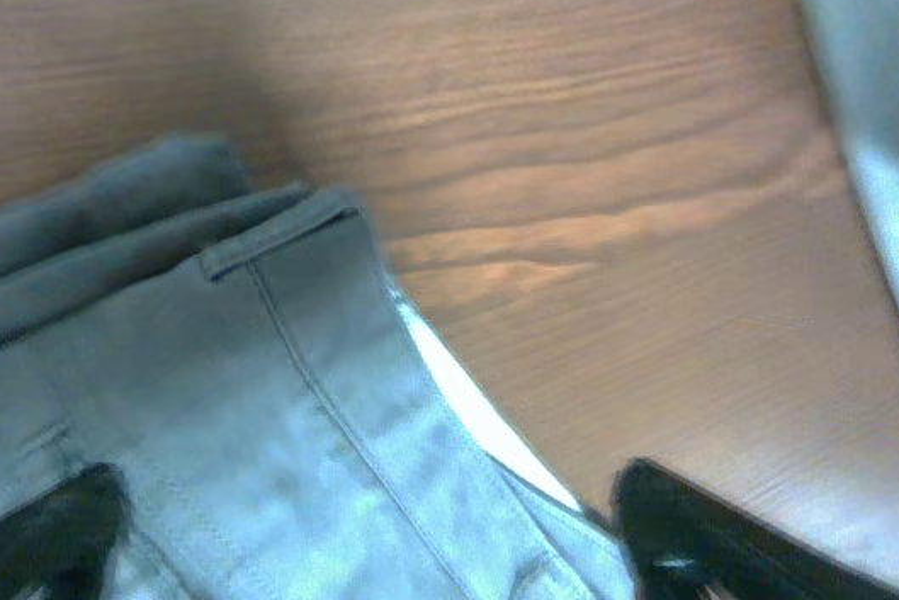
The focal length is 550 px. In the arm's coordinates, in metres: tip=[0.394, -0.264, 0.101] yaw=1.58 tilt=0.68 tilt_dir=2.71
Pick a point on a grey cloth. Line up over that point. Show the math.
Grey cloth: at (175, 344)
Spot straight below the gripper: (268, 432)
Offset right in the picture: about -0.033 m
Offset up in the picture: about 0.028 m
Picture right, in the arm's axes = (cos(yaw), sin(yaw)) = (cos(1.58), sin(1.58)) = (-0.009, 1.000)
Picture up, in the arm's axes = (-sin(yaw), cos(yaw)) = (-1.000, -0.009)
Move = offset right * picture right + offset up * picture up = -0.033 * (-0.009, 1.000) + 0.028 * (-1.000, -0.009) = (-0.028, -0.033) m
Target = tip + move = (0.394, -0.264) + (-0.028, -0.033) = (0.366, -0.297) m
Distance to move = sqrt((-0.028)^2 + (-0.033)^2) = 0.043 m
Lined up already (within 0.02 m)? 0.043 >= 0.02, so no
